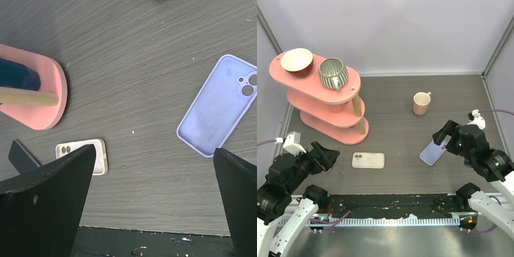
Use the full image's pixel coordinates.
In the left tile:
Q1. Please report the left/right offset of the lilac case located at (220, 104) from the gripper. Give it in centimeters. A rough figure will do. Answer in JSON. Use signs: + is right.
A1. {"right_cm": 10}

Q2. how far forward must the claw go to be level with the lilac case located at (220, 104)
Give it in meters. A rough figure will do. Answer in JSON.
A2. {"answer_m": 0.15}

